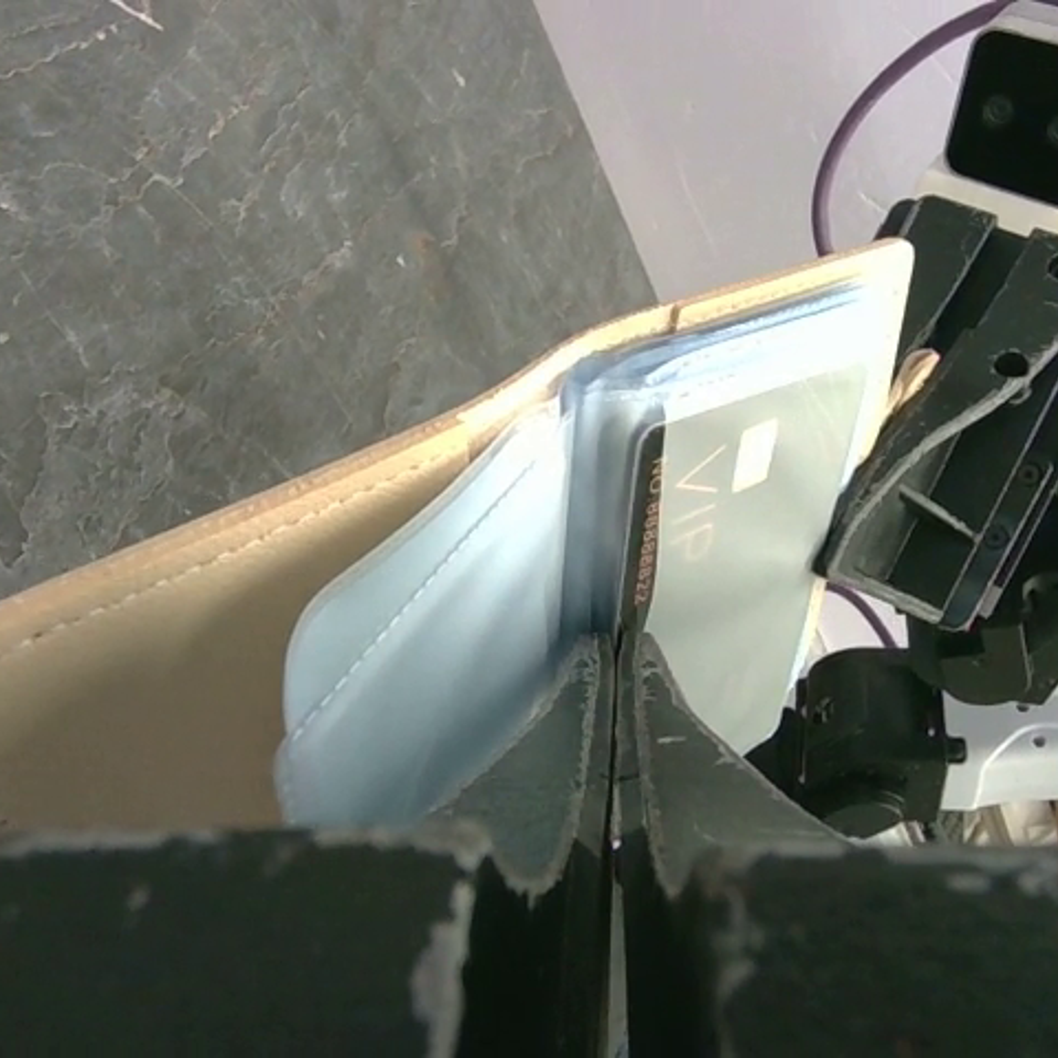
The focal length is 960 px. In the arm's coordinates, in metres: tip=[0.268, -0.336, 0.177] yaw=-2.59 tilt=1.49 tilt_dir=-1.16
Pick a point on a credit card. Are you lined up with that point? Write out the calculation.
Credit card: at (754, 512)
Going straight down, the gripper lands at: (8, 797)
Error right in the picture ≈ 0.008 m
Error up in the picture ≈ 0.023 m
Picture right, in the arm's axes = (cos(yaw), sin(yaw)) = (cos(-2.59), sin(-2.59)) = (-0.852, -0.524)
Picture up, in the arm's axes = (-sin(yaw), cos(yaw)) = (0.524, -0.852)
Move = error right * picture right + error up * picture up = 0.008 * (-0.852, -0.524) + 0.023 * (0.524, -0.852) = (0.005, -0.024) m
New position = tip + move = (0.268, -0.336) + (0.005, -0.024) = (0.273, -0.360) m
Distance to move = sqrt(0.005^2 + (-0.024)^2) = 0.025 m
Lined up (within 0.02 m)? 0.025 >= 0.02, so no
